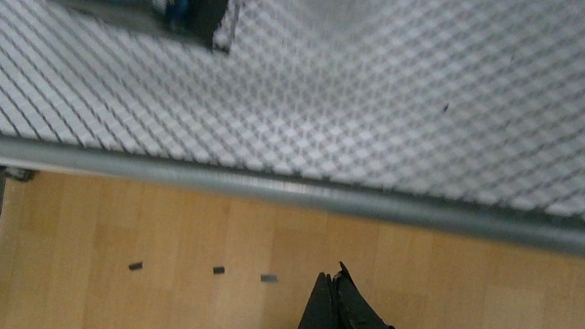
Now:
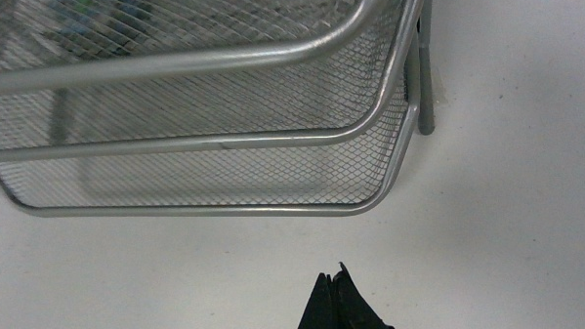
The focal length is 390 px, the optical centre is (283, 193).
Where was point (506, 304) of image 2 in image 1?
out of view
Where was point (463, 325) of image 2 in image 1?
out of view
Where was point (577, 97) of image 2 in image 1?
out of view
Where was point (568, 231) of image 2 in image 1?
out of view
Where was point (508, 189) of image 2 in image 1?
out of view
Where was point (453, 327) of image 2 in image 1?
out of view
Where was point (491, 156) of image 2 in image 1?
out of view
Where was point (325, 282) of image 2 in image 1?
on the gripper
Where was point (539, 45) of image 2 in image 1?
out of view
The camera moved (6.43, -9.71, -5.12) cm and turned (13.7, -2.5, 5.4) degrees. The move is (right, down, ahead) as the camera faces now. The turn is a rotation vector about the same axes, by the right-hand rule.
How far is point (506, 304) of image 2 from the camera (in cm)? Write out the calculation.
Same point in image 1: out of view, so can't triangulate
Estimated depth ≈ 20.0 cm
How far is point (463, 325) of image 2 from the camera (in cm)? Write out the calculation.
Same point in image 1: out of view, so can't triangulate
Estimated depth ≈ 20.2 cm
